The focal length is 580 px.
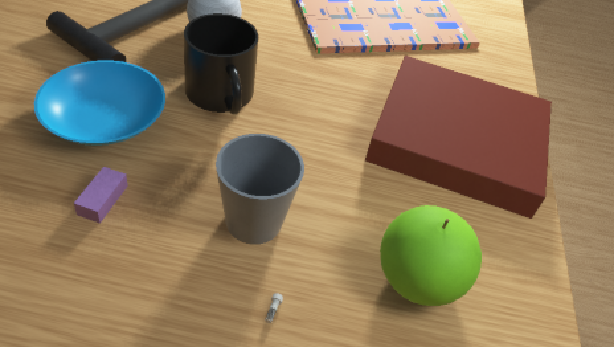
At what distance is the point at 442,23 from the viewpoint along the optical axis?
2.623ft

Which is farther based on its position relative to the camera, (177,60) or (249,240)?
(177,60)

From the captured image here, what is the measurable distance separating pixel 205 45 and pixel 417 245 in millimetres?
342

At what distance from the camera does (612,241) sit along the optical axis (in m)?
1.472

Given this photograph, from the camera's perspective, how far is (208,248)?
514mm

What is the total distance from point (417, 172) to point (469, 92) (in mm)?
132

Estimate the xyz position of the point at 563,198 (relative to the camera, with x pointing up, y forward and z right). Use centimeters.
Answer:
(-6.4, 155.2, 68.1)

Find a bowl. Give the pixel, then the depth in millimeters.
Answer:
(99,102), 611 millimeters

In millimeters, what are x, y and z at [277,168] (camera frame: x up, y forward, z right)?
(4, 523, -27)

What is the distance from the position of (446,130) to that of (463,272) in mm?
196

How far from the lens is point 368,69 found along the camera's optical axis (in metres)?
0.720

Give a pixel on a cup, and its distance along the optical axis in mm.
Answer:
(257, 176), 535 mm

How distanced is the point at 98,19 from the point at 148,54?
9.6 centimetres

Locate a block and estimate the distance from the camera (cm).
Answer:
[101, 195], 51.5 cm

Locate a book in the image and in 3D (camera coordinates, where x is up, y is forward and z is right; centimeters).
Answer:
(380, 16), at (21.6, 78.9, 10.1)

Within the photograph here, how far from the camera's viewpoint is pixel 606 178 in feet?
5.339

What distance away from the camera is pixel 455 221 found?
1.555 ft

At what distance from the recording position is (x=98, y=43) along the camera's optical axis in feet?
2.106

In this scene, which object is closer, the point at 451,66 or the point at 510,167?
the point at 510,167

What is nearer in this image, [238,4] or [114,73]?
[114,73]

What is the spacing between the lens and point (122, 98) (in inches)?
24.39
